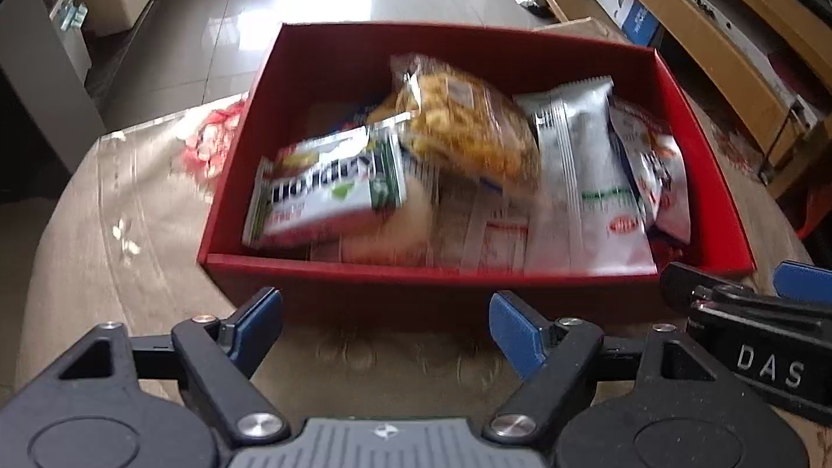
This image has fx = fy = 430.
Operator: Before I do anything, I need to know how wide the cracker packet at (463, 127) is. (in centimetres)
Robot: around 8.4 cm
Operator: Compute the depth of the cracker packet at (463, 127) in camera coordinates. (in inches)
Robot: around 8.4 in
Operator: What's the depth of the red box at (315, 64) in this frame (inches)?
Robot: around 11.3 in
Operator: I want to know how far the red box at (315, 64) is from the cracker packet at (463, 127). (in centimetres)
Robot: around 12.7 cm
